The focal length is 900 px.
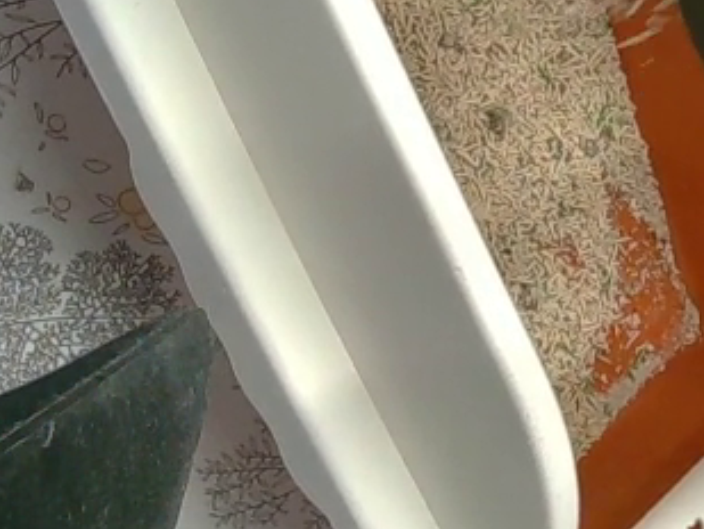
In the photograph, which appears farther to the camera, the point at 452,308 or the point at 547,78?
the point at 547,78

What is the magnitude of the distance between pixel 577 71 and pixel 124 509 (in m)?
0.351

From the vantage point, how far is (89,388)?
11.1 centimetres

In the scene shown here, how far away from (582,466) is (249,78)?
268 mm

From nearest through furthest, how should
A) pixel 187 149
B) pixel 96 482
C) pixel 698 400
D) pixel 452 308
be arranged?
pixel 96 482 → pixel 452 308 → pixel 187 149 → pixel 698 400

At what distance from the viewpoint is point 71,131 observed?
12.96 inches

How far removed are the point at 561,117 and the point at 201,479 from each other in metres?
0.225

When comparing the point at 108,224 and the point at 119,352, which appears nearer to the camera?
the point at 119,352

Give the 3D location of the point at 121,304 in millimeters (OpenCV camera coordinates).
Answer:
(-81, 14, 335)

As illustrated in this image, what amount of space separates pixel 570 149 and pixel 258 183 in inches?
8.76

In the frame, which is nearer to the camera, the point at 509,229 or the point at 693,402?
the point at 509,229

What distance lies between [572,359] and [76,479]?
338 millimetres

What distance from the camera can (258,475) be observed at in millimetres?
356

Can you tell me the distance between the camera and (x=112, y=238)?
33.5 centimetres

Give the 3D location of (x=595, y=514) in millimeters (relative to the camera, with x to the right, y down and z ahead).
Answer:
(101, 104, 365)

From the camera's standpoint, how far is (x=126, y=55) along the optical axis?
22.5 cm

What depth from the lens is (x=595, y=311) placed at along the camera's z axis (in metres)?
0.423

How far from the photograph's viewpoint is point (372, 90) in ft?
0.635

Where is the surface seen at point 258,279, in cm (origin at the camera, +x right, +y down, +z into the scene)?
(-2.3, 0.4, 23.8)

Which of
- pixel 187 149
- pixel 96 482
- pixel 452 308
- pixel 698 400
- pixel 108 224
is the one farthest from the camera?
pixel 698 400

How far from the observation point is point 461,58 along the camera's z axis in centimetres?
38.4

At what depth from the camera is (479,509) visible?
0.242 metres

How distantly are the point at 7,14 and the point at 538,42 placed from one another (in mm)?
222
